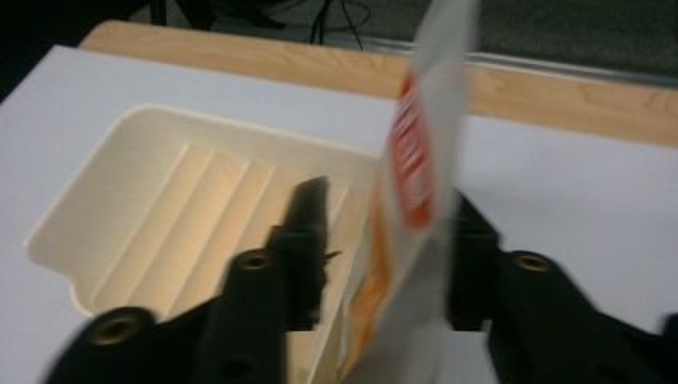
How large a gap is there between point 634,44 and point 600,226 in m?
1.26

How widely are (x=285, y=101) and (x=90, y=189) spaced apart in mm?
187

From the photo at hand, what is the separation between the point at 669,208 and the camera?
245 millimetres

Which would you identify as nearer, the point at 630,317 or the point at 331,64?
the point at 630,317

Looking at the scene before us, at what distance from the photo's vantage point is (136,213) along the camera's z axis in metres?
0.25

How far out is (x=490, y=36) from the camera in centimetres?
122.8

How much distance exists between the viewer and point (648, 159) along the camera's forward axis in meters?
0.26

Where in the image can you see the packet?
[408, 199]

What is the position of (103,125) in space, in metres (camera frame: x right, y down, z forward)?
(-0.259, -0.074, 0.381)

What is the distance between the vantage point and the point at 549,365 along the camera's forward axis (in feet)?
0.17

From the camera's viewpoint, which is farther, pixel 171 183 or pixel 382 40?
pixel 382 40

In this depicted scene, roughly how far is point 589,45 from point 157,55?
4.296 ft

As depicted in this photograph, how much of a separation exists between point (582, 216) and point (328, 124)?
22.0cm

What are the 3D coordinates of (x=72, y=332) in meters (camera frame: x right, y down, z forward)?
(-0.212, 0.111, 0.276)

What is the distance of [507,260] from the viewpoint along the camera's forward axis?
7.5 centimetres

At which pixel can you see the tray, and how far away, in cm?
(144, 216), 24.0 cm

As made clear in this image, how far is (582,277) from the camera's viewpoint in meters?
0.23

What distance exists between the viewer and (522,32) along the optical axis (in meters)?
1.21

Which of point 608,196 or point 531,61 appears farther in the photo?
point 531,61
